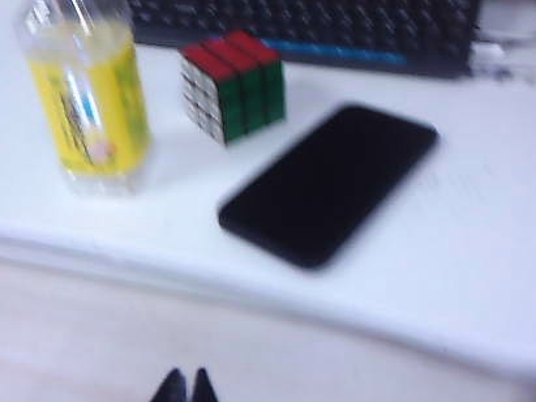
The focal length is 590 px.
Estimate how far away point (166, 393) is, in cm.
8.4
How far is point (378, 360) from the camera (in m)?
0.35
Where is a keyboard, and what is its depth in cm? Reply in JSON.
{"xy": [389, 13], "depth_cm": 53.1}
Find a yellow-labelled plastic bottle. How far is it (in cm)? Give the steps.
Pixel: (76, 22)
Opposite edges: (30, 67), (134, 51)
Size in pixels = sqrt((134 - 30)**2 + (67 - 51)**2) = 105 px
Real size ~ 6.1 cm
Distance from the camera = focal length * real size / size in pixels = 590 * 6.1 / 105 = 34.3 cm
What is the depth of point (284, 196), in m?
0.38
